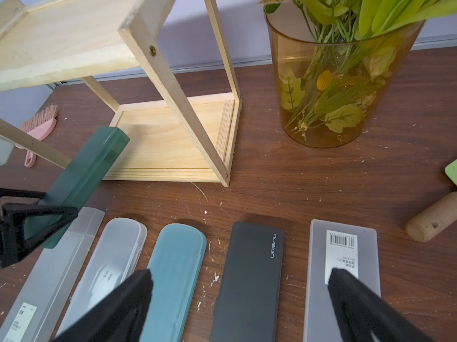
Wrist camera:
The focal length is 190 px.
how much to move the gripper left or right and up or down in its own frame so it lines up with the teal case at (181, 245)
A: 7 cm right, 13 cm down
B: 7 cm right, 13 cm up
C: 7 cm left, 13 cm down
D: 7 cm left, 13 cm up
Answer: C
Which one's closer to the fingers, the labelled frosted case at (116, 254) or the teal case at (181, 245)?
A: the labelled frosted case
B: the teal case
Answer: B
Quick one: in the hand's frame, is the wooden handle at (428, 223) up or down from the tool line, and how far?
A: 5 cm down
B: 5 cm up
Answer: A
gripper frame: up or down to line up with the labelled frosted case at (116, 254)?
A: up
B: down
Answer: B
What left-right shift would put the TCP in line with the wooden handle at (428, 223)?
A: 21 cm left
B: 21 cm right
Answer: B
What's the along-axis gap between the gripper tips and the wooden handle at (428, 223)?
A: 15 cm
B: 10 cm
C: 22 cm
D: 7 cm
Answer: B
